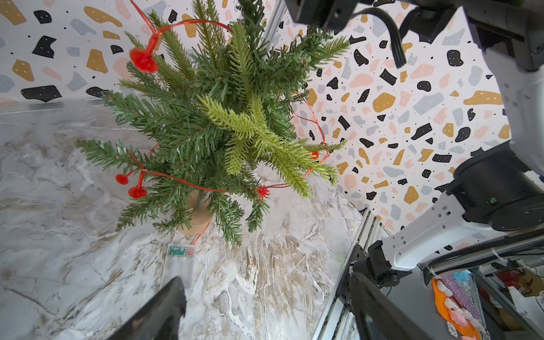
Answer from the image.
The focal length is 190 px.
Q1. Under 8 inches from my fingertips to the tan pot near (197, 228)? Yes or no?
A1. no

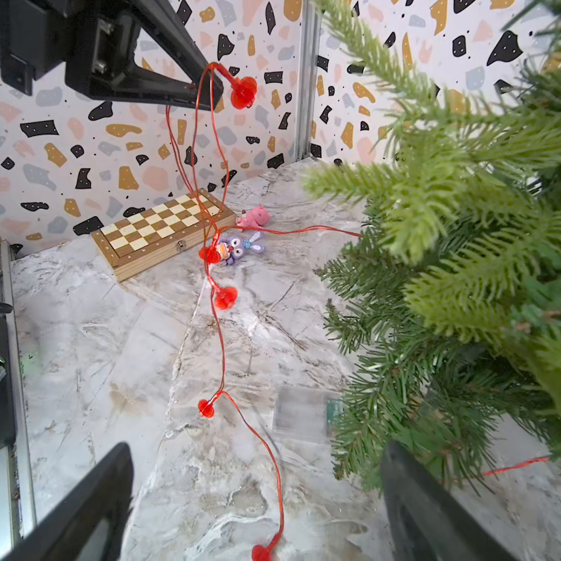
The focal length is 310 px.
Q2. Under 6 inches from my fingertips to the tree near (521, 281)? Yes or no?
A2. yes

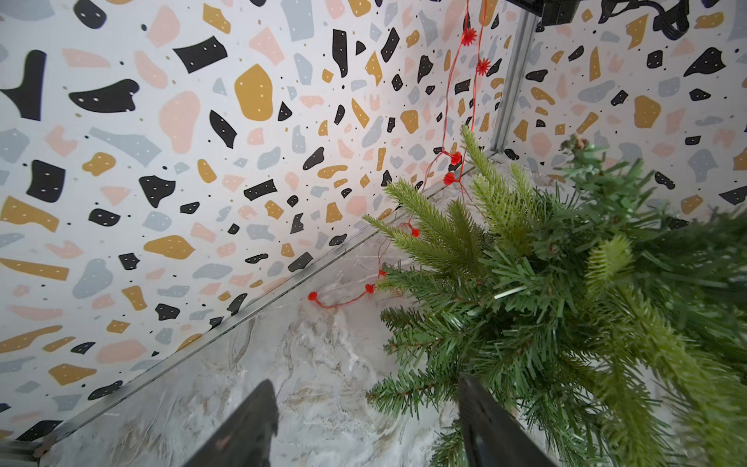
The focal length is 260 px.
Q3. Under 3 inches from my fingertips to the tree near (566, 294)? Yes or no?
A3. no

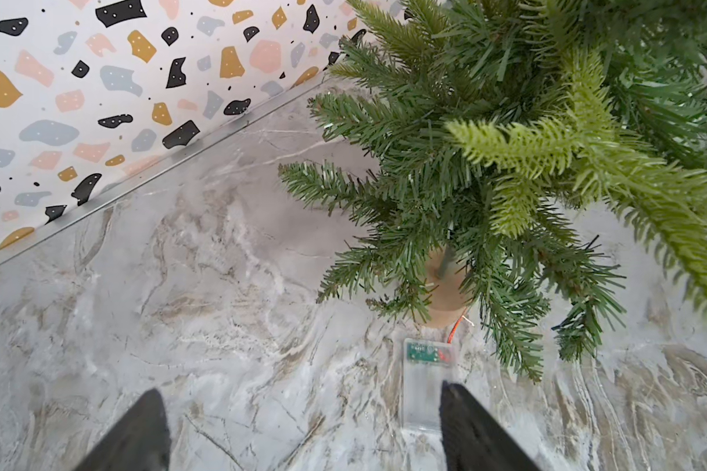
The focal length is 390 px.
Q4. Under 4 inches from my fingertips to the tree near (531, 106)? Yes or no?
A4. no

